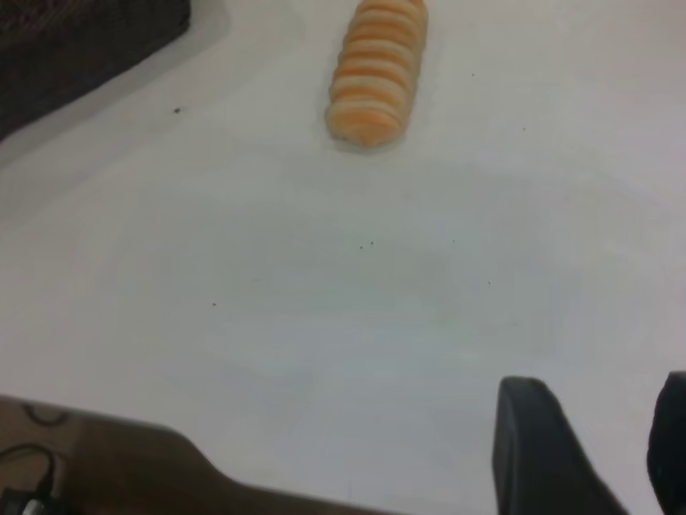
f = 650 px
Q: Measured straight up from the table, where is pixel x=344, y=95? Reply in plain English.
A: Pixel x=344, y=95 is 3.6 cm above the table.
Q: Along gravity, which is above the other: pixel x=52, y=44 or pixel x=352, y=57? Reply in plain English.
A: The one that's higher is pixel x=52, y=44.
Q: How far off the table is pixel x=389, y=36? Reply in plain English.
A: Pixel x=389, y=36 is 4.6 cm above the table.
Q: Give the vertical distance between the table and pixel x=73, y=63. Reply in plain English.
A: Measured up from the table, pixel x=73, y=63 is at 4.8 cm.
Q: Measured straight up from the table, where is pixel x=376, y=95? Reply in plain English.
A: Pixel x=376, y=95 is 4.2 cm above the table.
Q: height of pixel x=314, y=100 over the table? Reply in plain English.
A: Measured up from the table, pixel x=314, y=100 is at 0.0 cm.
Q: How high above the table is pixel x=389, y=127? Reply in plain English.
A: Pixel x=389, y=127 is 3.1 cm above the table.
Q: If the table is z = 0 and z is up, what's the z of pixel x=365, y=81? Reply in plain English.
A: Relative to the table, the height of pixel x=365, y=81 is 4.3 cm.
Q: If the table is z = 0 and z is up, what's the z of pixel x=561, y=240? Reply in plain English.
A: Pixel x=561, y=240 is 0.0 cm above the table.
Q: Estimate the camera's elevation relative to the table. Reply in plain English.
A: The lens's height over the table is 42.2 cm.
